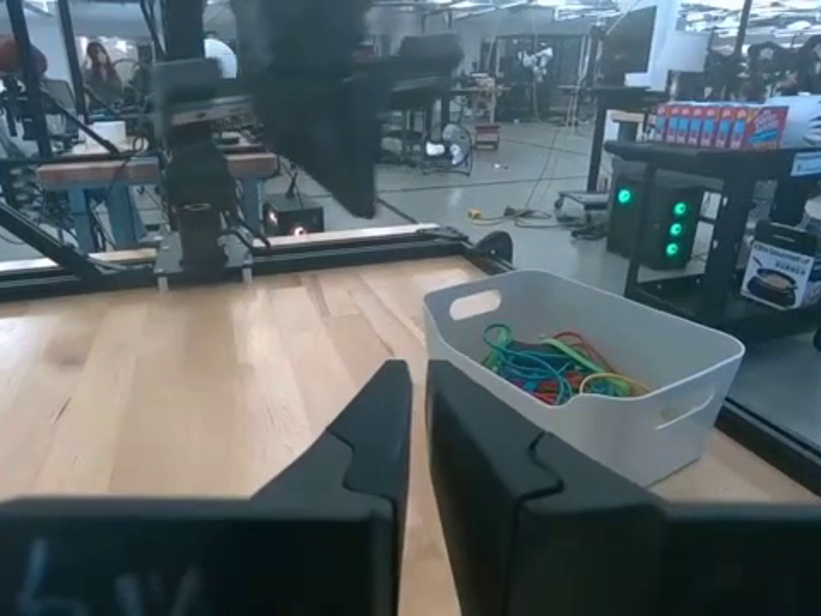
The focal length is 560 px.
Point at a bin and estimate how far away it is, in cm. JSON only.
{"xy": [642, 433], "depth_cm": 31.4}
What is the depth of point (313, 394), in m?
0.468
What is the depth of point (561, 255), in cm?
308.9
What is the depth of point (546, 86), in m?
4.218
